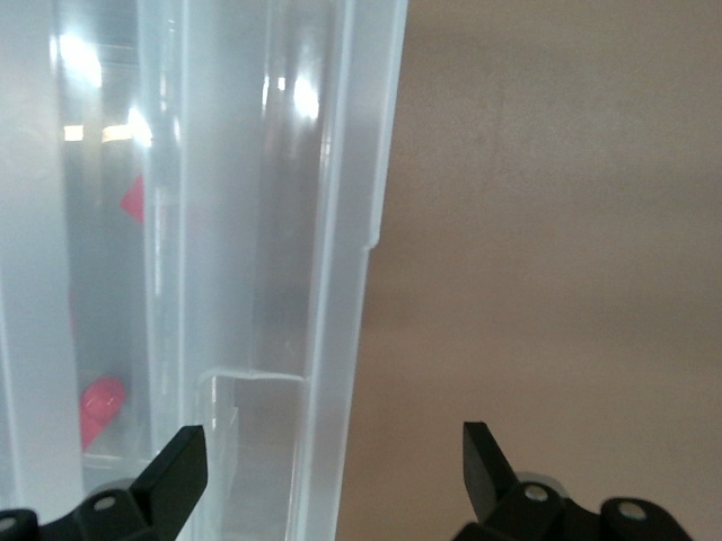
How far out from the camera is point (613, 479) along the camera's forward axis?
37.0 centimetres

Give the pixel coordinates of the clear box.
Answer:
(337, 259)

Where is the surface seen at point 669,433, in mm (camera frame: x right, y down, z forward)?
(253, 134, 358)

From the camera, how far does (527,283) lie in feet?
1.072

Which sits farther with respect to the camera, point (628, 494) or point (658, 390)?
point (628, 494)

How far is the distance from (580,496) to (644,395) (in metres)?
0.107

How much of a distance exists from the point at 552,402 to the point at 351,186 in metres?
0.293

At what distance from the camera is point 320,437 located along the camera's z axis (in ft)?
0.570

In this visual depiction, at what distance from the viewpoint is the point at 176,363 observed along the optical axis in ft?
0.945

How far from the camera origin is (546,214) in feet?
1.028

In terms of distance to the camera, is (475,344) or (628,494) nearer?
(475,344)

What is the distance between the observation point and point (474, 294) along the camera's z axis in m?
0.330

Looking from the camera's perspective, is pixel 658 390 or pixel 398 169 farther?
pixel 658 390

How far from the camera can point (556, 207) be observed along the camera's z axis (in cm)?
31.2

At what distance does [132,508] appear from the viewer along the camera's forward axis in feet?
0.335

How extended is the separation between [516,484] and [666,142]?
291 millimetres

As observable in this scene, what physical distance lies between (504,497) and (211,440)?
25.4cm

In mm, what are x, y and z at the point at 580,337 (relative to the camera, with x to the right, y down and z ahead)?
(168, 51, 337)
